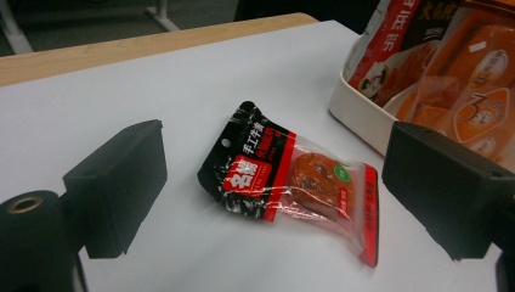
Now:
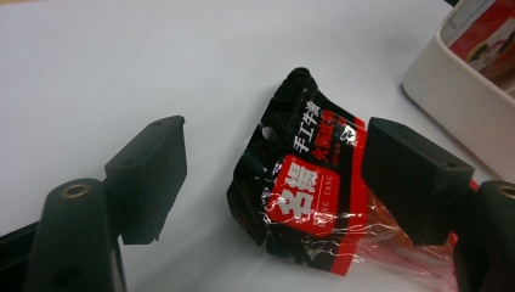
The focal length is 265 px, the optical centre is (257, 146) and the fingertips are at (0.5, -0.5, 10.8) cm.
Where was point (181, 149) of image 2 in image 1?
[159, 151]
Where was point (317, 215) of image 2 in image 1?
[253, 186]
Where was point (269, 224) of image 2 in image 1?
[223, 192]
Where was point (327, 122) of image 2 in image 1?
[268, 135]
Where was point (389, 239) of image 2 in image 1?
[298, 197]
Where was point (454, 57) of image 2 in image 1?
[351, 88]
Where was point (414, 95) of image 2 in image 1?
[337, 115]
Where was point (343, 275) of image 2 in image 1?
[271, 221]
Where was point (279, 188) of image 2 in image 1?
[232, 173]
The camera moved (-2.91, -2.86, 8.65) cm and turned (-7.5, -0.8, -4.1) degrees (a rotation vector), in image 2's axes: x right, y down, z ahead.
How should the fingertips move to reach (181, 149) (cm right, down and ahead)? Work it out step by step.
Match in image 1: (159, 151)
Lens distortion: small
Corrected for the turn = (159, 151) rotated by (7.5, 0.8, 4.1) degrees = (164, 109)
Disparity in y = 109 - 149 = -40 px
Pixels from centre = 109 - 146 = -37 px
Depth = (focal length * move down - pixels from centre * move ahead) / disparity = (265 * (-2.86) - (-37) * 8.65) / (-40) = (-757.9 - (-320.05)) / (-40) = -437.85 / (-40) = 10.9 cm
Right of the camera = (x - centre x) * depth / focal length = (181 - 257) * 10.9 / 265 = -3.1 cm
Down from the camera = (y - centre y) * depth / focal length = (149 - 146) * 10.9 / 265 = 0.1 cm
Offset = (right, down, depth) - fingertips = (-3.1, 0.1, 10.9) - (0.5, -0.5, 10.8) = (-3.6, 0.6, 0.1) cm
Would the fingertips close on that exact spot? maybe
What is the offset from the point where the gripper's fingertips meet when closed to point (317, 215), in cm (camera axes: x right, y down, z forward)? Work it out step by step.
Match in image 1: (253, 186)
Lens distortion: small
Corrected for the turn = (253, 186) rotated by (7.5, 0.8, 4.1) degrees = (255, 151)
Disparity in y = 151 - 215 = -64 px
Pixels from centre = 151 - 146 = 5 px
Depth = (focal length * move down - pixels from centre * move ahead) / disparity = (265 * (-2.86) - 5 * 8.65) / (-64) = (-757.9 - 43.25) / (-64) = -801.15 / (-64) = 12.5 cm
Right of the camera = (x - centre x) * depth / focal length = (317 - 257) * 12.5 / 265 = 2.8 cm
Down from the camera = (y - centre y) * depth / focal length = (215 - 146) * 12.5 / 265 = 3.3 cm
Offset = (right, down, depth) - fingertips = (2.8, 3.3, 12.5) - (0.5, -0.5, 10.8) = (2.3, 3.8, 1.7) cm
Would the fingertips close on that exact spot? no
